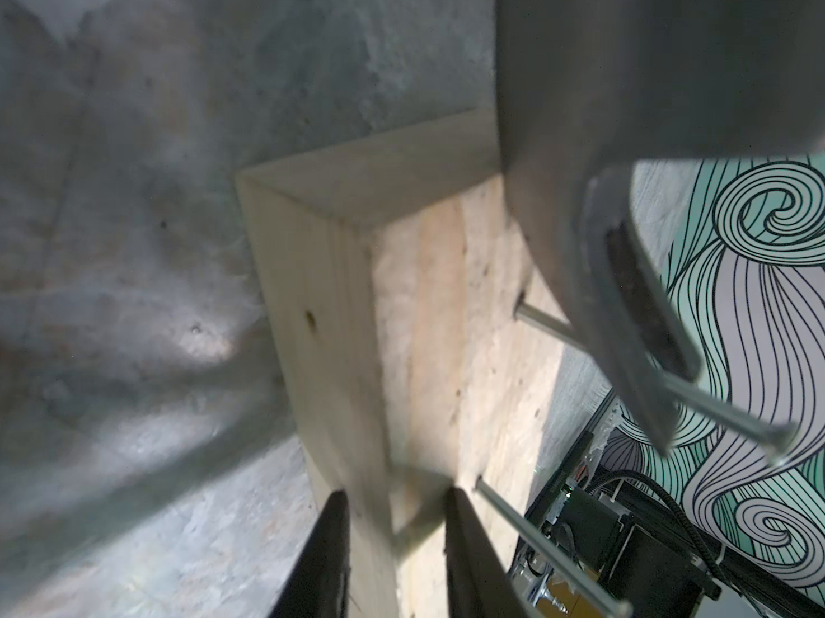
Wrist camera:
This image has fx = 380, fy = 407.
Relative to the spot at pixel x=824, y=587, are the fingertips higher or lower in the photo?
higher
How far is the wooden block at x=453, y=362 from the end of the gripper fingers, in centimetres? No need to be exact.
5 centimetres
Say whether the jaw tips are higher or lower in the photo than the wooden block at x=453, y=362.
lower
